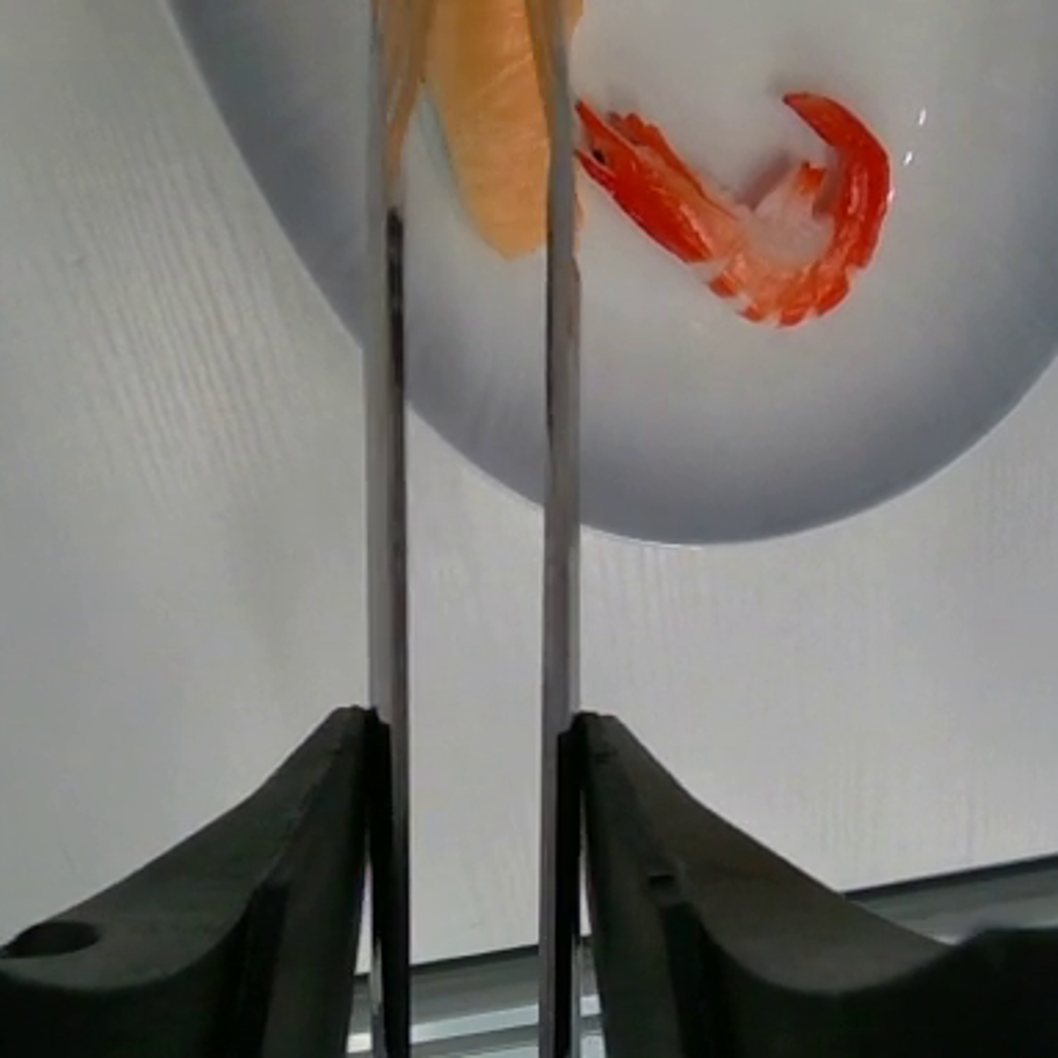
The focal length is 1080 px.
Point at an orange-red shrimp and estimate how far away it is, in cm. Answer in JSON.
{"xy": [783, 252], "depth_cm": 24.3}
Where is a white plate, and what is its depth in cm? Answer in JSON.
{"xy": [1004, 53], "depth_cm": 22.7}
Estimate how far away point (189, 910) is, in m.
0.081
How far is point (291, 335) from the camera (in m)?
0.257
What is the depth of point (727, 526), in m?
0.250
